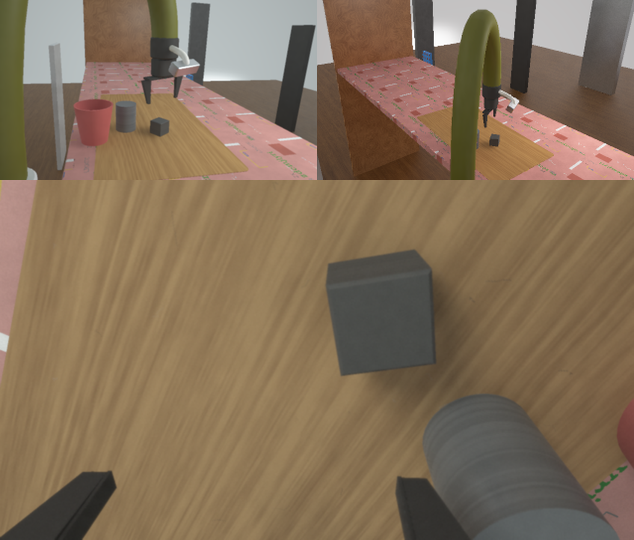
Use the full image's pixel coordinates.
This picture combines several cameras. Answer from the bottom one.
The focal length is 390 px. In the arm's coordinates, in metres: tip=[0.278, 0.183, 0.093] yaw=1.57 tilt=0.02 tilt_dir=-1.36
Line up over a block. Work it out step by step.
Block: pixel (382, 312)
Going straight down, the gripper lands at: (283, 374)
Offset right in the picture ≈ 0.038 m
Offset up in the picture ≈ 0.041 m
Picture right, in the arm's axes = (cos(yaw), sin(yaw)) = (cos(1.57), sin(1.57)) = (0.001, 1.000)
Picture up, in the arm's axes = (-sin(yaw), cos(yaw)) = (-1.000, 0.001)
Move = offset right × picture right + offset up × picture up = 0.038 × (0.001, 1.000) + 0.041 × (-1.000, 0.001) = (-0.041, 0.038) m
Target = tip + move = (0.278, 0.183) + (-0.041, 0.038) = (0.237, 0.221) m
Length of the move = √((-0.041)² + 0.038²) = 0.056 m
Lined up before the move (within 0.02 m)? 0.056 ≥ 0.02, so no
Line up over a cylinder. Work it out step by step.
Cylinder: pixel (506, 475)
Going straight down, the gripper lands at: (283, 374)
Offset right in the picture ≈ 0.081 m
Offset up in the picture ≈ -0.010 m
Picture right, in the arm's axes = (cos(yaw), sin(yaw)) = (cos(1.57), sin(1.57)) = (0.001, 1.000)
Picture up, in the arm's axes = (-sin(yaw), cos(yaw)) = (-1.000, 0.001)
Move = offset right × picture right + offset up × picture up = 0.081 × (0.001, 1.000) + (-0.010) × (-1.000, 0.001) = (0.010, 0.081) m
Target = tip + move = (0.278, 0.183) + (0.010, 0.081) = (0.288, 0.264) m
Length of the move = √(0.010² + 0.081²) = 0.082 m
Lined up before the move (within 0.02 m)? 0.082 ≥ 0.02, so no
